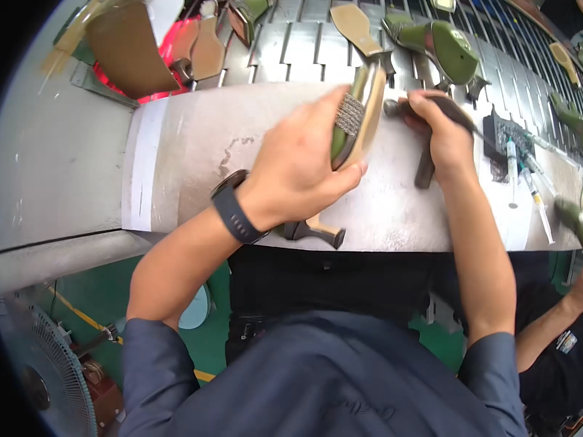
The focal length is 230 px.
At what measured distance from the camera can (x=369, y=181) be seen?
29.6 cm

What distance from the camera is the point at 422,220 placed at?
291 mm

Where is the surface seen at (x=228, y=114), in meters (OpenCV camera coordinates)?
(-0.101, -0.158, 0.311)

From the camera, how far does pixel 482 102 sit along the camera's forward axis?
0.297 meters

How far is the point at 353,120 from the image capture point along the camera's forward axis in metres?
0.183

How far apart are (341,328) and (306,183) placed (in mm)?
249

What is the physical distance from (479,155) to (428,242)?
0.586 ft

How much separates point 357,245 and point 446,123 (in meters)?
0.204

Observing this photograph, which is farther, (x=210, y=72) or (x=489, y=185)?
(x=210, y=72)

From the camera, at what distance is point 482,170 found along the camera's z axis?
266 mm

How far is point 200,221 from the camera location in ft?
0.691

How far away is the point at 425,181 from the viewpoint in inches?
10.44

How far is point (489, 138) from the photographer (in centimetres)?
24.1

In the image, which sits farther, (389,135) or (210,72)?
(210,72)

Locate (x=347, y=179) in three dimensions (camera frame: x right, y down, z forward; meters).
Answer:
(0.052, -0.037, 0.204)

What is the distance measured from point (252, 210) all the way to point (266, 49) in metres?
0.364

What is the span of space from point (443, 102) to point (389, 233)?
19.5 centimetres

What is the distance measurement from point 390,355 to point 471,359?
0.128 m

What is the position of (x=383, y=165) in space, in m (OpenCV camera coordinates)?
(0.127, -0.076, 0.291)

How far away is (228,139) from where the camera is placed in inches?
12.35
